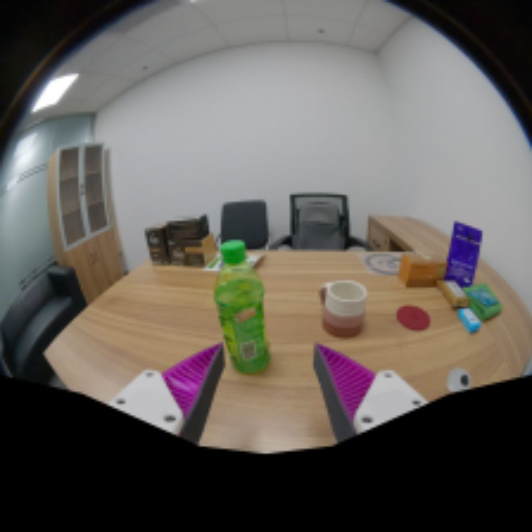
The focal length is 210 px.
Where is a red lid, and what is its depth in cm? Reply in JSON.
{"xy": [414, 319], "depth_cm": 34.0}
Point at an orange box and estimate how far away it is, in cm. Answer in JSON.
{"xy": [414, 269], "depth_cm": 43.3}
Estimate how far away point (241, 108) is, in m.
1.40
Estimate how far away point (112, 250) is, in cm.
208.0
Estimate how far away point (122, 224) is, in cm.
203.5
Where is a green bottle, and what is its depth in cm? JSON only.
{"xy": [238, 293], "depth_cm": 21.2}
